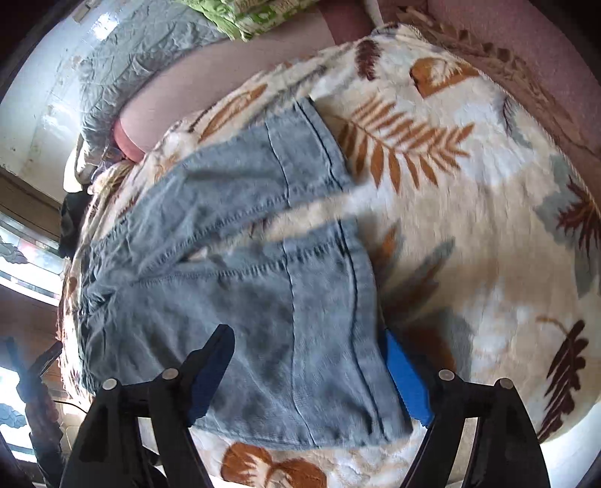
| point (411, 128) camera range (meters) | 0.190 |
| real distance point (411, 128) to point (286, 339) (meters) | 0.233 |
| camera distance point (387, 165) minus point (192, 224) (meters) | -0.055 |
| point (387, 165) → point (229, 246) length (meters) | 0.171 |
